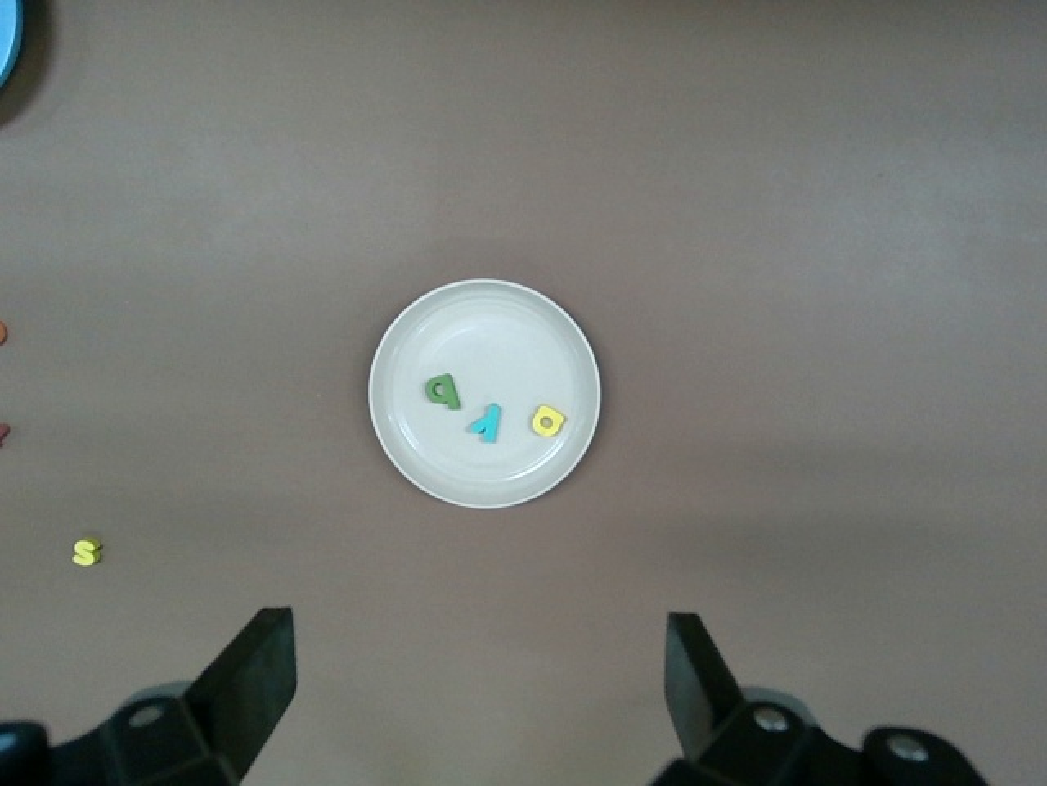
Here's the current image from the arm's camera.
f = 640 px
Input: More than 0.4 m wide: is that true of the beige plate near column 483, row 328? Reply YES or NO.
Output: NO
Input: I want to know how far the beige plate near column 483, row 328 is from the camera.
Output: Estimated at 0.555 m.
